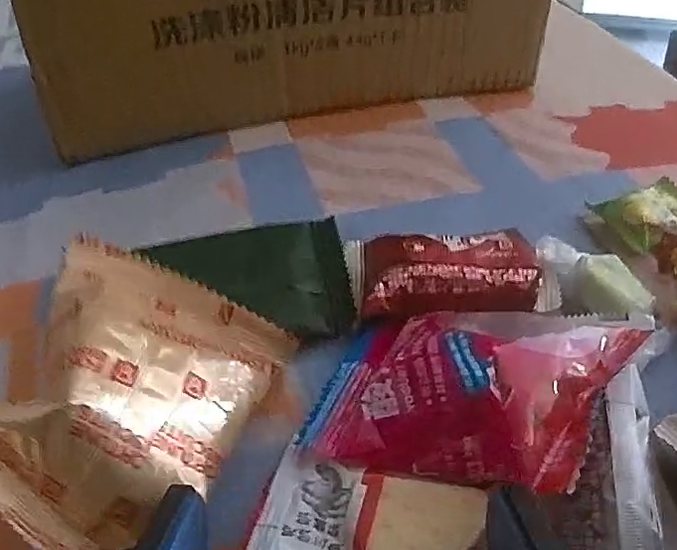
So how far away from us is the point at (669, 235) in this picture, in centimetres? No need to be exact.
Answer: roughly 19 cm
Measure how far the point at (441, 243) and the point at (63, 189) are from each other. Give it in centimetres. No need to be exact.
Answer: roughly 16 cm
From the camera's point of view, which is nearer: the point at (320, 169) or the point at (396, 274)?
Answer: the point at (396, 274)
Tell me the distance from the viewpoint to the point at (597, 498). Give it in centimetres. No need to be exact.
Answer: roughly 12 cm
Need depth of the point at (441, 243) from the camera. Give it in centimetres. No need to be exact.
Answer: roughly 17 cm
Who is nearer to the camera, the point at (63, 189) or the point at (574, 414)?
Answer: the point at (574, 414)
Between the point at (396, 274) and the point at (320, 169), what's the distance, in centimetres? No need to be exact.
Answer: roughly 8 cm
